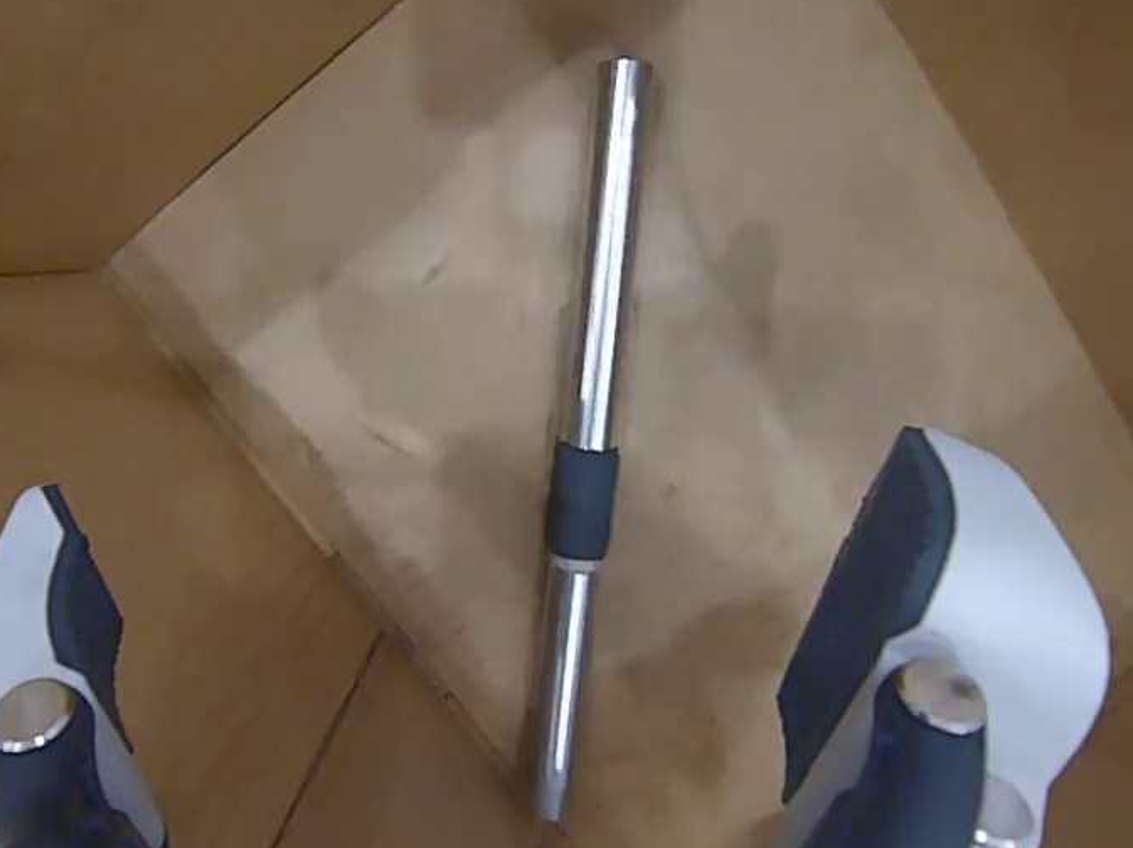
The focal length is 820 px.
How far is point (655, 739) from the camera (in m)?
0.268
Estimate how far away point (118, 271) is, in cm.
24.3
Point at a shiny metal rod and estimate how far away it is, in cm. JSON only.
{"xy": [585, 463], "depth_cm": 23.2}
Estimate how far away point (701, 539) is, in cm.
25.3
